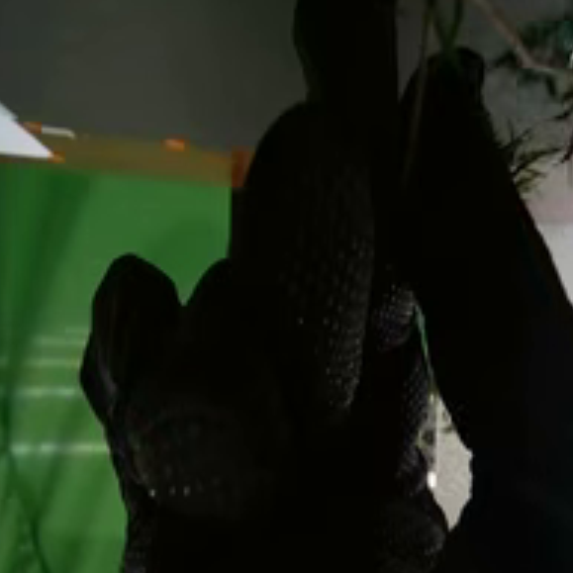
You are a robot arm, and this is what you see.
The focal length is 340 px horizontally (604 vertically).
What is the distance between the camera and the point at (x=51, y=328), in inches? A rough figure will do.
46 inches
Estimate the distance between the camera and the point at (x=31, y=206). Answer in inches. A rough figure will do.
45 inches
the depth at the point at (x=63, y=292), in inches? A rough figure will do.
46 inches
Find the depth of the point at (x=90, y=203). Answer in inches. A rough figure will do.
47 inches
